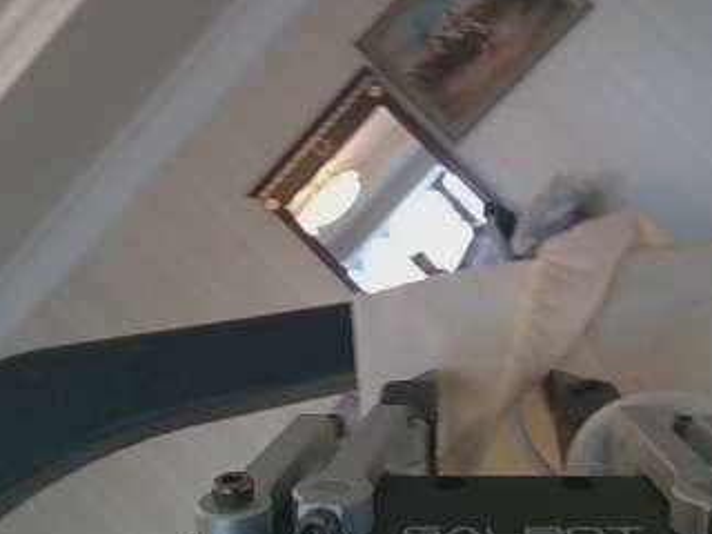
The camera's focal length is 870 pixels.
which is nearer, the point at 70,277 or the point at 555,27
the point at 555,27
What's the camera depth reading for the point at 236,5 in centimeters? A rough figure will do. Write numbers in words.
three hundred seventy-five centimetres
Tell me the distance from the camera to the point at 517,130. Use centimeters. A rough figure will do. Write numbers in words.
three hundred fifty-seven centimetres
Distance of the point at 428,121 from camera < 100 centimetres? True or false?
false
